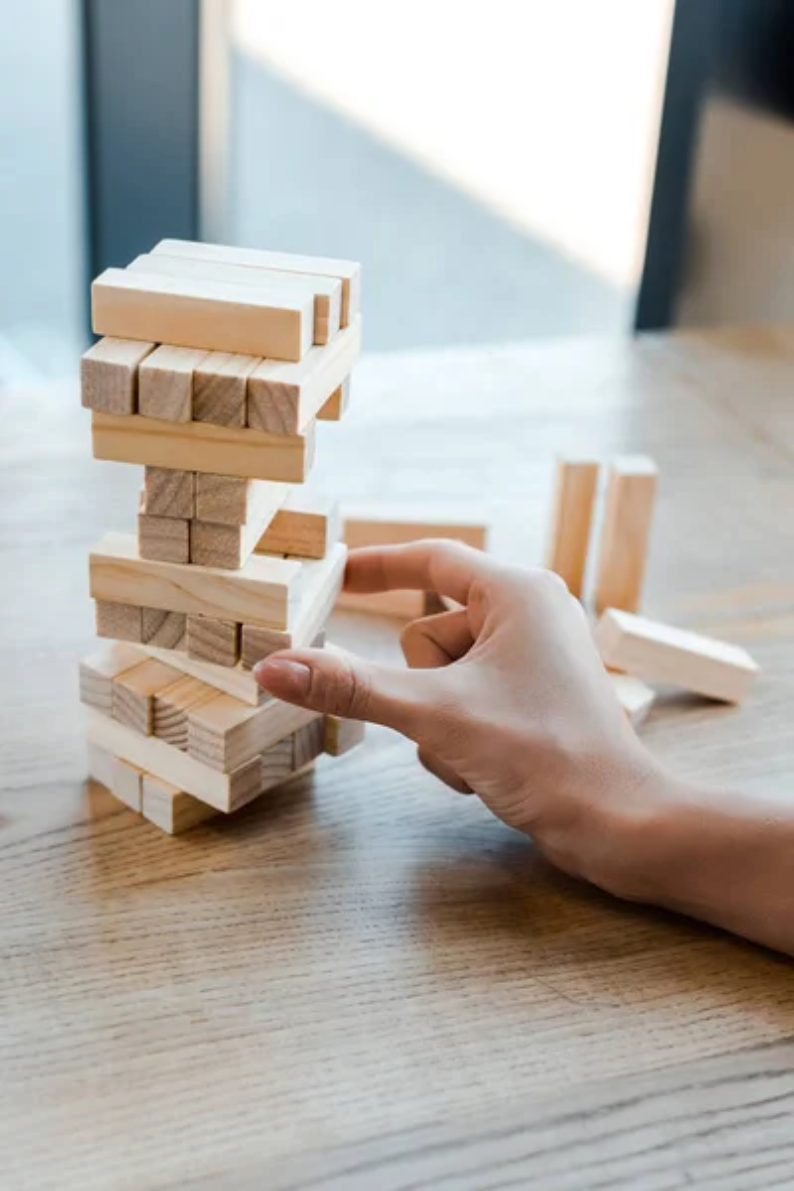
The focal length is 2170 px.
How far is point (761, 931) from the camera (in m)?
0.737
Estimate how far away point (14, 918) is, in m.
0.736
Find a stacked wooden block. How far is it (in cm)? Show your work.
Pixel: (213, 519)
Edges: (189, 824), (233, 249)
Apparent span = √((233 - 189)² + (824 - 249)²) = 577 px
Real span ≈ 19.6 cm
Distance from the camera = focal length · real span / apparent span = 2170 · 19.6 / 577 = 73.7 cm
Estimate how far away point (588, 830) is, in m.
0.745
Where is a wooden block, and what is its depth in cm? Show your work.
Pixel: (203, 314)
Edges: (92, 300), (312, 328)
Apparent span = √((312 - 92)² + (328 - 300)²) = 222 px
Real span ≈ 7.2 cm
Distance from the camera = focal length · real span / apparent span = 2170 · 7.2 / 222 = 70.4 cm
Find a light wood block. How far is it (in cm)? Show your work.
Pixel: (203, 447)
Edges: (92, 433), (312, 461)
Apparent span = √((312 - 92)² + (461 - 433)²) = 222 px
Real span ≈ 7.3 cm
Distance from the camera = focal length · real span / apparent span = 2170 · 7.3 / 222 = 71.4 cm
